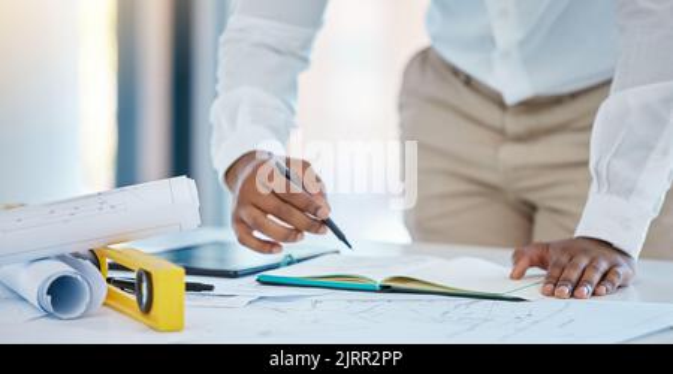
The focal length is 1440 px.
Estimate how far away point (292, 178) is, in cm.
151.7
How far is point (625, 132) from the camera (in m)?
1.489
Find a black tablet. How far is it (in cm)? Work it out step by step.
Pixel: (237, 259)
Endpoints: (154, 255), (337, 252)
Apparent size = sqrt((337 - 154)^2 + (255 - 252)^2) = 183 px
True size: about 19.2 cm
Depth = focal length * true size / apparent size = 1440 * 19.2 / 183 = 151.1 cm
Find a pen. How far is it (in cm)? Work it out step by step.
Pixel: (132, 284)
Endpoints: (108, 283), (214, 287)
Apparent size = sqrt((214 - 108)^2 + (287 - 283)^2) = 106 px
True size: about 9.8 cm
Depth = focal length * true size / apparent size = 1440 * 9.8 / 106 = 133.1 cm
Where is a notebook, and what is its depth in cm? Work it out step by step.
Pixel: (410, 276)
Endpoints: (260, 276), (539, 281)
Apparent size = sqrt((539 - 260)^2 + (281 - 276)^2) = 279 px
True size: about 27.2 cm
Depth = focal length * true size / apparent size = 1440 * 27.2 / 279 = 140.4 cm
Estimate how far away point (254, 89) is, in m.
1.749
